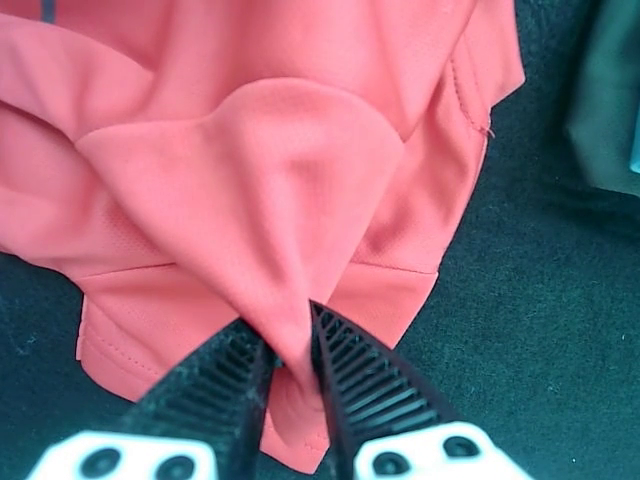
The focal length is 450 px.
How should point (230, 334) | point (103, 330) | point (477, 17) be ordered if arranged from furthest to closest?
1. point (103, 330)
2. point (477, 17)
3. point (230, 334)

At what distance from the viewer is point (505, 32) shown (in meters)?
0.15

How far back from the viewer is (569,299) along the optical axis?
0.619 feet

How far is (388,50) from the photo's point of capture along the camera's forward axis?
0.13 metres

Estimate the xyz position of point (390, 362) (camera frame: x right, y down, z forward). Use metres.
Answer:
(0.017, 0.029, 0.101)

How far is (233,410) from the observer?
9.0cm

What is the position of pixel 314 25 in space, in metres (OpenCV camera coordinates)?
(0.000, -0.057, 0.126)

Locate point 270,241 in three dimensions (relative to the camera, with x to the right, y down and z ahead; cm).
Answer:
(-1.2, 0.2, 12.4)

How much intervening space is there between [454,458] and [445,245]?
0.10m

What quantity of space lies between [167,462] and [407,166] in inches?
4.51

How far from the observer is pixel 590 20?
0.16m

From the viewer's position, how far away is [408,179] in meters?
0.15

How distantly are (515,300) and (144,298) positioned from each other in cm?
14.7

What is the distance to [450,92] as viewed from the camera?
145 millimetres

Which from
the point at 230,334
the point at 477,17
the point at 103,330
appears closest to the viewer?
the point at 230,334

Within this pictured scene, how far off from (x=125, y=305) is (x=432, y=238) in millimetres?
113

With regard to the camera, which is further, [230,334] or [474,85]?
[474,85]

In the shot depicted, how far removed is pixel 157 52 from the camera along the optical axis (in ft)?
0.47

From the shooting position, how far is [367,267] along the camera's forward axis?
158 mm

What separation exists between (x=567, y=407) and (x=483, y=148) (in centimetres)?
12.5

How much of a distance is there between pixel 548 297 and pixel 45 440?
0.748ft

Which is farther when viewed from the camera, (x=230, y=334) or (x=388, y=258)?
(x=388, y=258)

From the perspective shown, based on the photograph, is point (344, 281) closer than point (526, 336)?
Yes
